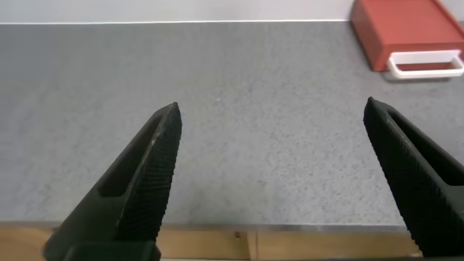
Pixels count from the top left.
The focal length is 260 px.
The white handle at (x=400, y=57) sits 56.1 cm from the camera.
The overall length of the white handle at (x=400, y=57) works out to 15.7 cm.
